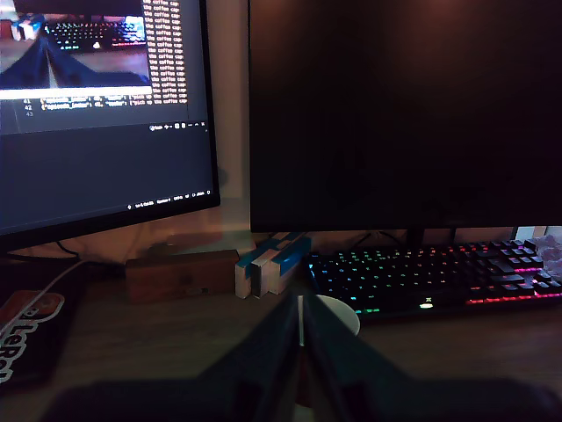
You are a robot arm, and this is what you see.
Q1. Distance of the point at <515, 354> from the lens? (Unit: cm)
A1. 46.3 centimetres

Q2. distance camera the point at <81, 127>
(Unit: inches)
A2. 16.0 inches

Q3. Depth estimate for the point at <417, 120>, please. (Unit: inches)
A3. 18.0 inches

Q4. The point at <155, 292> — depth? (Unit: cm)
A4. 52.7 centimetres

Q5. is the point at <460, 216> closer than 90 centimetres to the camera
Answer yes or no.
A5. yes

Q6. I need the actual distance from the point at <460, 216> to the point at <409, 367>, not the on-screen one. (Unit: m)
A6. 0.206 metres

